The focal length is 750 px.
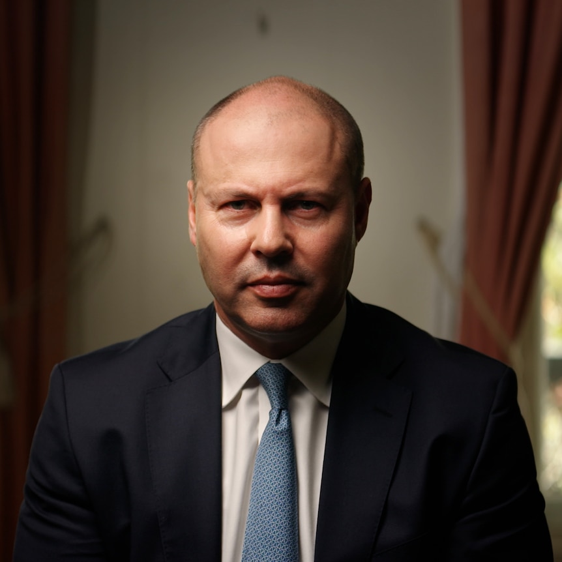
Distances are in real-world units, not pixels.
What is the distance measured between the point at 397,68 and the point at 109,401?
6.37ft

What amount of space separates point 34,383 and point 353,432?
6.02ft

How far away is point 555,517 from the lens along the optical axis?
297 cm

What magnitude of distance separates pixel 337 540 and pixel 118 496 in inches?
15.6

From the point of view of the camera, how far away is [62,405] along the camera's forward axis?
1.39m

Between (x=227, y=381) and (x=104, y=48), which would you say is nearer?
(x=227, y=381)

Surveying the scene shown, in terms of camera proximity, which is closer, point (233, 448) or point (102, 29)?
point (233, 448)

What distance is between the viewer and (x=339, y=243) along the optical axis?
125 centimetres

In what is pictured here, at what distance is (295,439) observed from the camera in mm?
1354

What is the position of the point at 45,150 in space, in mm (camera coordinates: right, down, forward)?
(-859, -476, 2750)

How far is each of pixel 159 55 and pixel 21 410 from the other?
142cm

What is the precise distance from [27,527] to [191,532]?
1.07 feet

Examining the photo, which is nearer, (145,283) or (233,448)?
(233,448)

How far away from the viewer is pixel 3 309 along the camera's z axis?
109 inches

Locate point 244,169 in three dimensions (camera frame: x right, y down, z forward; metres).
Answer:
(-0.06, -0.18, 1.21)

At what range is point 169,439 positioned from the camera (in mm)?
1350

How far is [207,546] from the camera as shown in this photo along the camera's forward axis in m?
1.28

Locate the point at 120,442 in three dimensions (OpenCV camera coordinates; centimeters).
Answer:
(-29, 29, 136)

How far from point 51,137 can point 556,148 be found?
1827mm

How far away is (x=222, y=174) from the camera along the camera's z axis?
1237 mm

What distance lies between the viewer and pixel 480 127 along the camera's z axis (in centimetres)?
273
